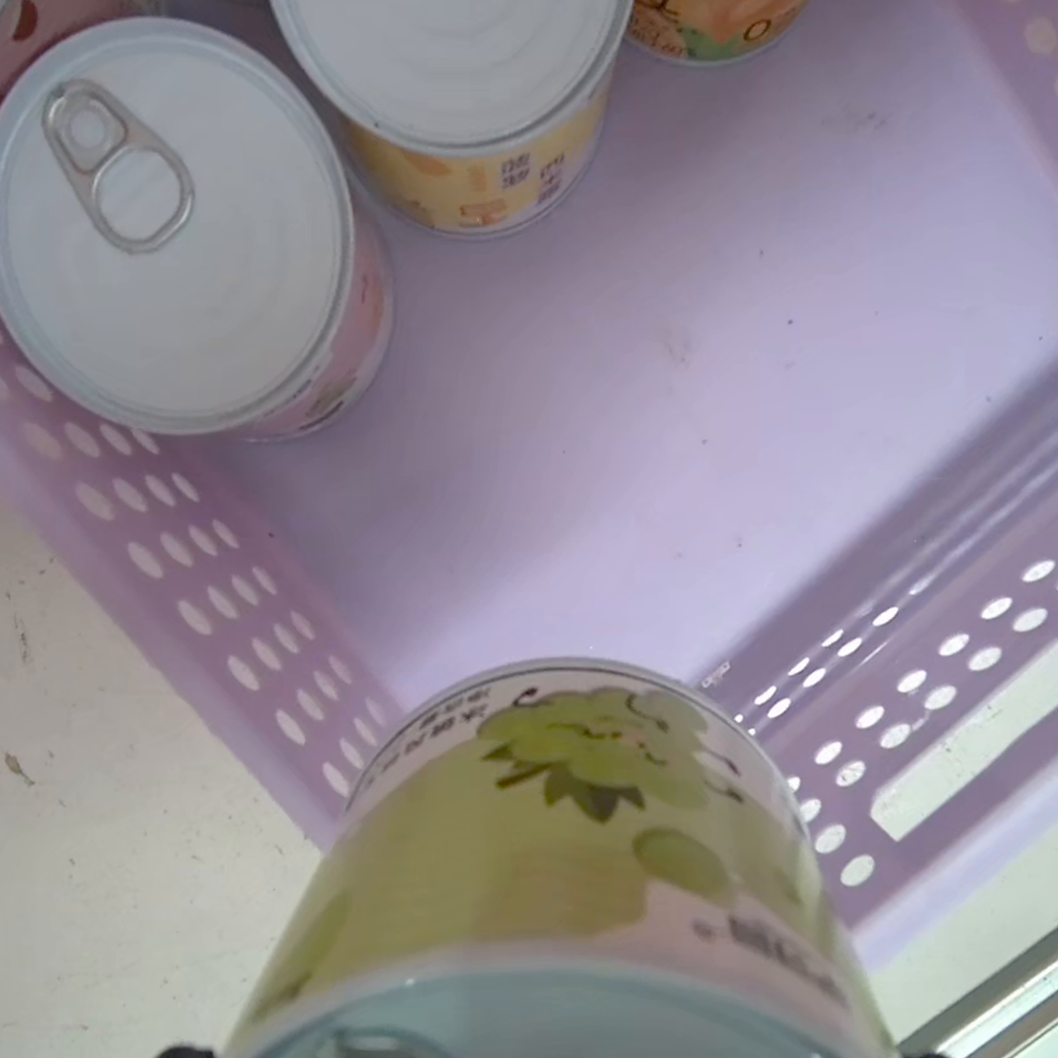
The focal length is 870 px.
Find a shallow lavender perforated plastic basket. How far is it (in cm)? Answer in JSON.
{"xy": [1004, 327], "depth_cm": 24.8}
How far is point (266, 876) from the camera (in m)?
0.26
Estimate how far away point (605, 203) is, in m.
0.24
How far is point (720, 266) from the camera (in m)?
0.24
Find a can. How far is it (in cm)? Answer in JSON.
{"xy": [186, 262], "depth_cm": 17.8}
